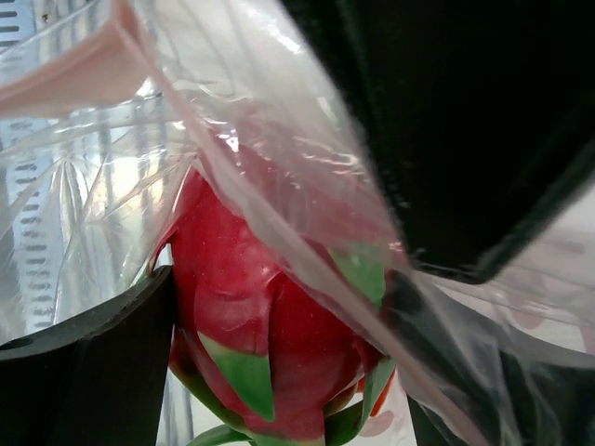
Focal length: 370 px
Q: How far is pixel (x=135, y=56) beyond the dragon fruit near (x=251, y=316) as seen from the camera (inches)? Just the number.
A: 6.8
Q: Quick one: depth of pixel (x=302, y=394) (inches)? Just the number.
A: 4.5
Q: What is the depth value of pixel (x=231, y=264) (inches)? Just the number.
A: 4.4
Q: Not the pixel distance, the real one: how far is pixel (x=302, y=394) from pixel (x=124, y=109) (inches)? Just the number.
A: 10.7
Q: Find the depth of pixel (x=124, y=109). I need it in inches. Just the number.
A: 11.5
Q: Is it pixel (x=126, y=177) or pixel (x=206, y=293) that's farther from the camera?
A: pixel (x=126, y=177)
